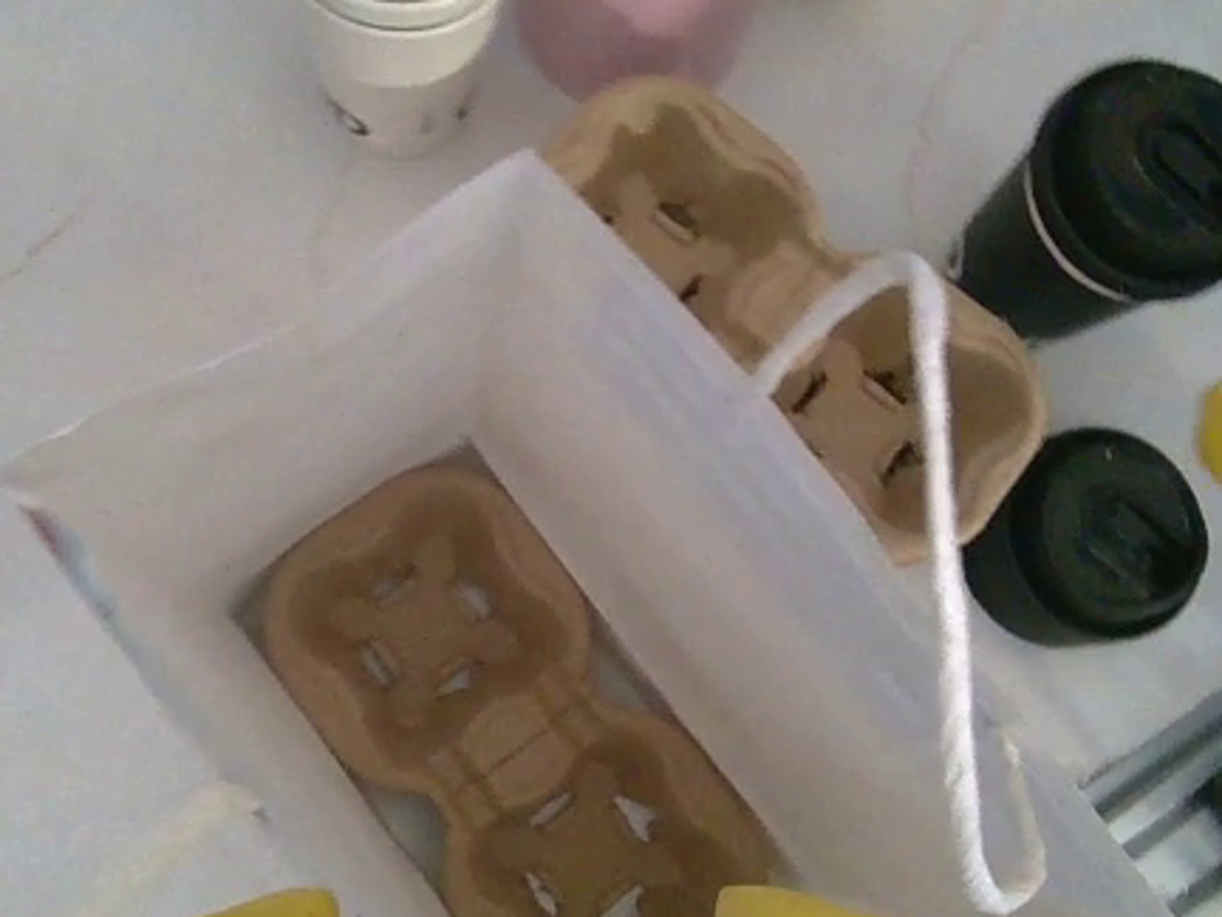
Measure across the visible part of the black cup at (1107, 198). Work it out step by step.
Real span ≈ 8.0 cm
Opposite edges: (1033, 147), (1221, 278)
Span in the image = √((1221 − 1033)² + (278 − 147)²) = 229 px
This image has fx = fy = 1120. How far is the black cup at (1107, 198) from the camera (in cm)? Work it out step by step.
Depth = focal length × real span / span in the image = 1120 × 8.0 / 229 = 39.1 cm
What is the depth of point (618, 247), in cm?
21.0
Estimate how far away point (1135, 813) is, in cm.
46.5
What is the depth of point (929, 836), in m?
0.269
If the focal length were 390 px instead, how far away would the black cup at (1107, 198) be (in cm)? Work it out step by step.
Depth = focal length × real span / span in the image = 390 × 8.0 / 229 = 13.6 cm
